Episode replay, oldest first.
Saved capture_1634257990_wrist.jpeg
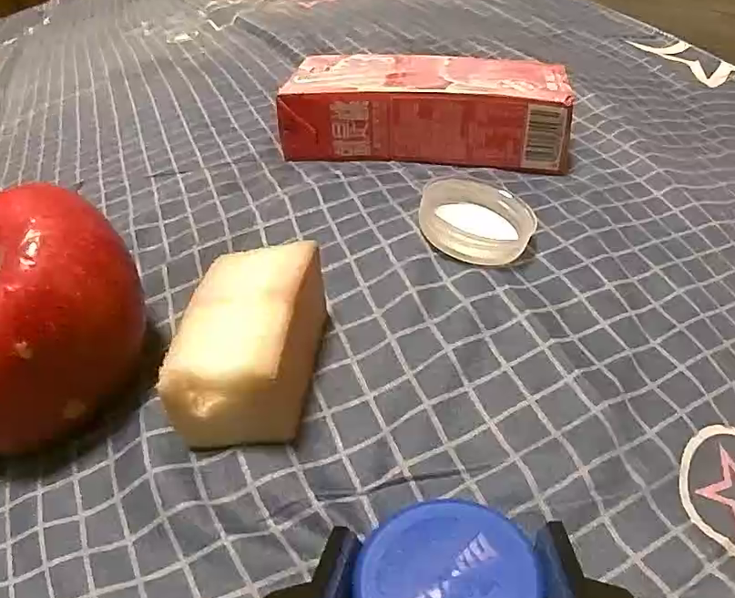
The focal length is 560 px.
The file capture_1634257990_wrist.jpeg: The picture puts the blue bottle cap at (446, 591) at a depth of 9 centimetres.
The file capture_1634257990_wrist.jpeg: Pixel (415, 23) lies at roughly 40 centimetres from the camera.
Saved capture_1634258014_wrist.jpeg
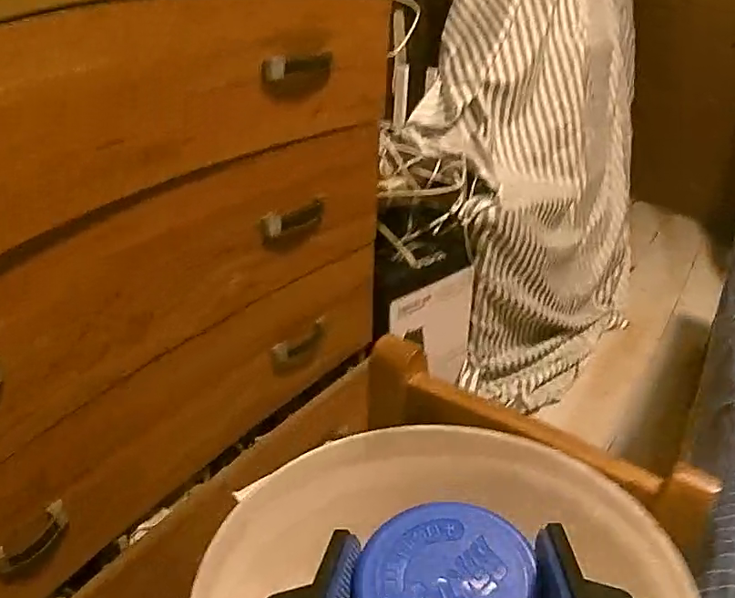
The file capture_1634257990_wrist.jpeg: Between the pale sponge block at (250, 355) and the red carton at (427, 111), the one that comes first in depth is the pale sponge block.
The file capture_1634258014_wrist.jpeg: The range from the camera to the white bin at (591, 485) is 27 centimetres.
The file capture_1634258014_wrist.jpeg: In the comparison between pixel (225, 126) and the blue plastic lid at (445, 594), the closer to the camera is the blue plastic lid at (445, 594).
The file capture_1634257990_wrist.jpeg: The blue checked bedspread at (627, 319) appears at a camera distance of 16 centimetres.
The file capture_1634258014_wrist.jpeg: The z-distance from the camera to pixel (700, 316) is 154 centimetres.
